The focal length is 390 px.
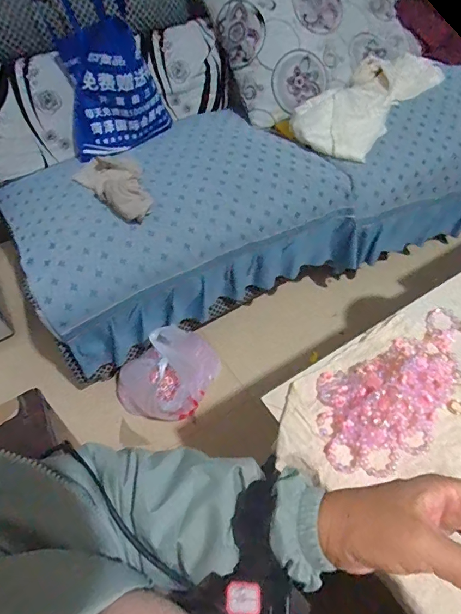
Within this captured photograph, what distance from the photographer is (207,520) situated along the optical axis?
0.29 metres

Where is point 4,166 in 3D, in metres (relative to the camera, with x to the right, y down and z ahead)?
(-0.670, -0.416, 1.146)

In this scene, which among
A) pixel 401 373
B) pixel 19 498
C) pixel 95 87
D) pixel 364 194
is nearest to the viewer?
pixel 19 498

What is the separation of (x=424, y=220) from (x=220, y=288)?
2.497ft

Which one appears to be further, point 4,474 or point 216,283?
point 216,283

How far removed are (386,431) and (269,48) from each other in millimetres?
1211

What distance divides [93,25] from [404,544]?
1396mm

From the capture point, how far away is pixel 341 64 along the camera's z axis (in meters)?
1.29

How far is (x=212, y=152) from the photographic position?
43.69 inches

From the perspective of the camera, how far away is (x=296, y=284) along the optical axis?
1.42 m

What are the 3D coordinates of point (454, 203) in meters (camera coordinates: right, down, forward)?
(0.773, -0.358, 1.332)

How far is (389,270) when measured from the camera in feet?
4.71

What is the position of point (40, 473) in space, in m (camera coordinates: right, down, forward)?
(-0.120, 0.105, 0.243)

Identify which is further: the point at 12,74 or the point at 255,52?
the point at 255,52

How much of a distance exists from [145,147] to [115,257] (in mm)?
422

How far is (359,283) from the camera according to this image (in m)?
1.42

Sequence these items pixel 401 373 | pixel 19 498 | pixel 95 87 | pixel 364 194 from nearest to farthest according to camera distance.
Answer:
pixel 19 498 < pixel 401 373 < pixel 95 87 < pixel 364 194

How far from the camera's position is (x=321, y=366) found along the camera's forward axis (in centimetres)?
59.1

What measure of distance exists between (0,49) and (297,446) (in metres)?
1.26

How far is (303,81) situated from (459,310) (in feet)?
3.26

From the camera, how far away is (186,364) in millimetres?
1086

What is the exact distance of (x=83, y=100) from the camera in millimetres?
1064
